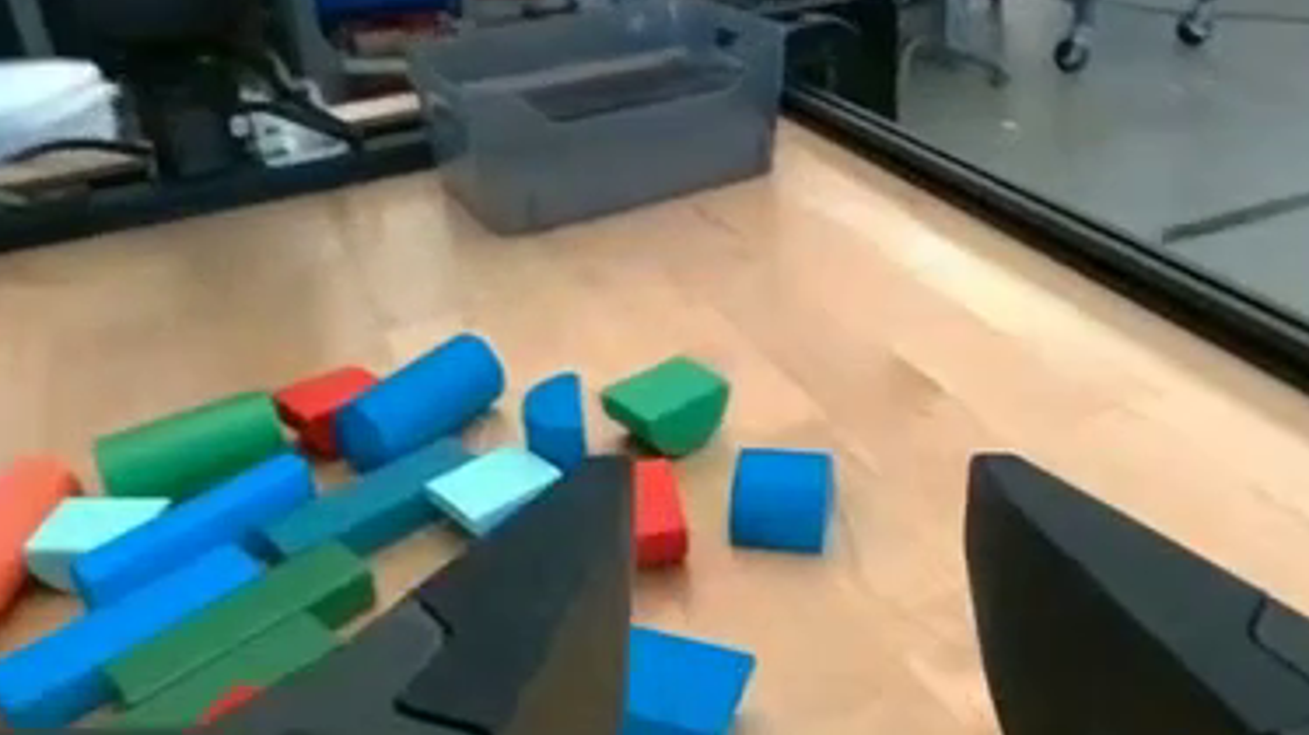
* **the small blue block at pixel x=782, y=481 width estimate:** 3 centimetres
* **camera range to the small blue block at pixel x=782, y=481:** 36 centimetres
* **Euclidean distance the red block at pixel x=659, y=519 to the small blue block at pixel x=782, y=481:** 4 centimetres
